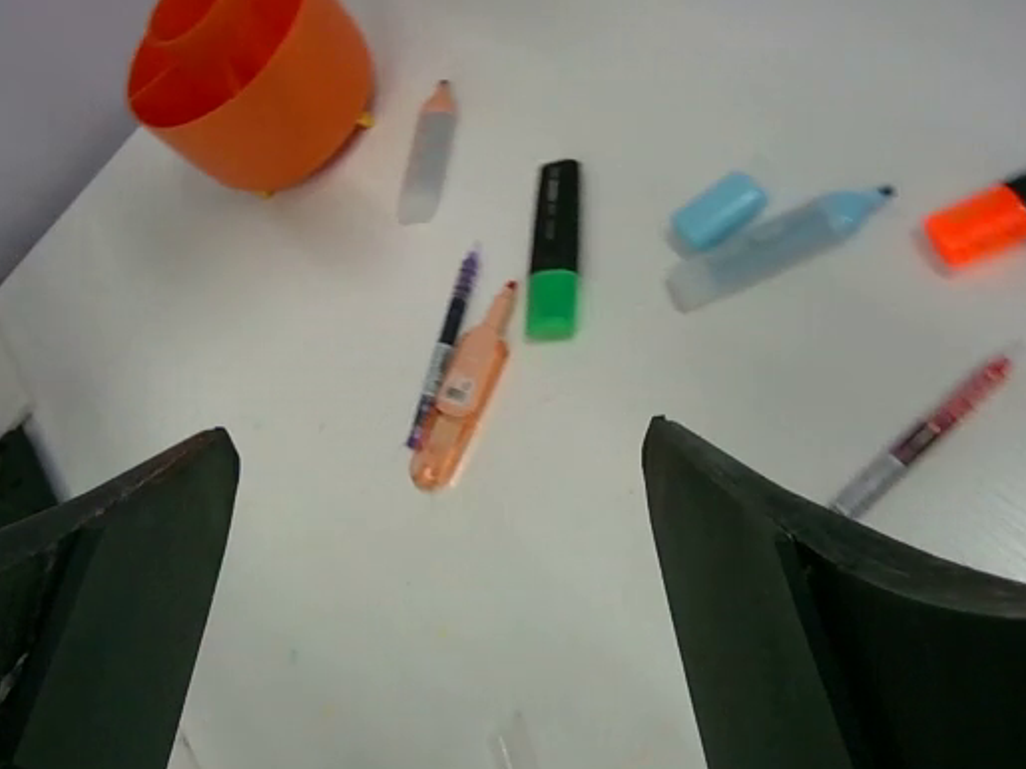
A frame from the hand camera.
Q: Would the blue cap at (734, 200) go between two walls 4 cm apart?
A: Yes
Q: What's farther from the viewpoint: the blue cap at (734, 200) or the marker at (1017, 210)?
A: The blue cap
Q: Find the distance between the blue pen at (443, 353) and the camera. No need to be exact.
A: 42 cm
